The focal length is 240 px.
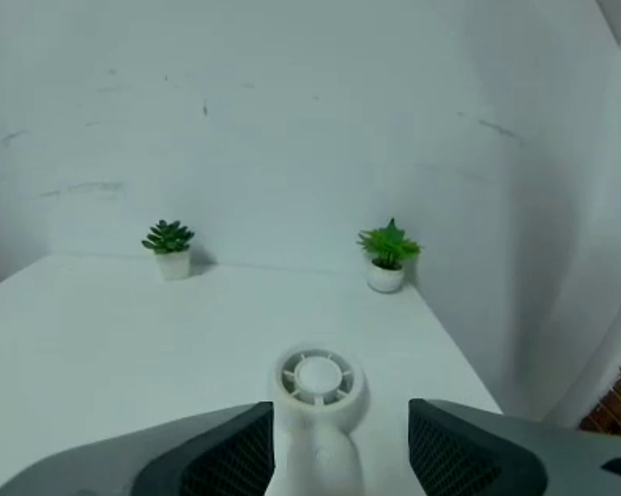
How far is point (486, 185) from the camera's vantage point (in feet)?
1.150

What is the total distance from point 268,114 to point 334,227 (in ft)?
0.652

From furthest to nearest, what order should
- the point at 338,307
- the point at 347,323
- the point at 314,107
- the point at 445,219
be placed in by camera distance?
the point at 445,219
the point at 314,107
the point at 338,307
the point at 347,323

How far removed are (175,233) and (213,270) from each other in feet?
0.282

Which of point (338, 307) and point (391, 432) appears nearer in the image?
point (391, 432)

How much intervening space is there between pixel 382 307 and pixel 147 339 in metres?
0.290

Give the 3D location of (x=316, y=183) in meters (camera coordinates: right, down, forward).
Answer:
(0.007, -0.099, 0.365)

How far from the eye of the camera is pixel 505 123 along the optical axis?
319 millimetres

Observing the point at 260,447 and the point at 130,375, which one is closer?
the point at 260,447

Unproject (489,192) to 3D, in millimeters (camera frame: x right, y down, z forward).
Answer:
(310, -109, 354)

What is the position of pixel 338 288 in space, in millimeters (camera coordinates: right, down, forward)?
(41, 62, 355)

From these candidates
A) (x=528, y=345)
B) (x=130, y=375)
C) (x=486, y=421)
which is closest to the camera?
(x=486, y=421)

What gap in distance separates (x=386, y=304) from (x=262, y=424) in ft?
0.917

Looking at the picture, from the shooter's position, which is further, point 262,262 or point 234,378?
point 262,262

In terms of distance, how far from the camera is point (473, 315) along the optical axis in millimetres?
415

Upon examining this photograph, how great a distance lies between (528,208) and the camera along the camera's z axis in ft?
1.161

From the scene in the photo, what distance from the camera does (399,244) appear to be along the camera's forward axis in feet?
1.114

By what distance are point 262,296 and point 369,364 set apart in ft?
0.564

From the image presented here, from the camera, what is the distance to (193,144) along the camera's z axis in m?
0.351

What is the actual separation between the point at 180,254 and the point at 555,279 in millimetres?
760

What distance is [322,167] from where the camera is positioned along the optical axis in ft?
1.177

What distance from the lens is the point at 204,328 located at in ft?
0.804

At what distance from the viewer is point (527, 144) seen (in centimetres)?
32.3
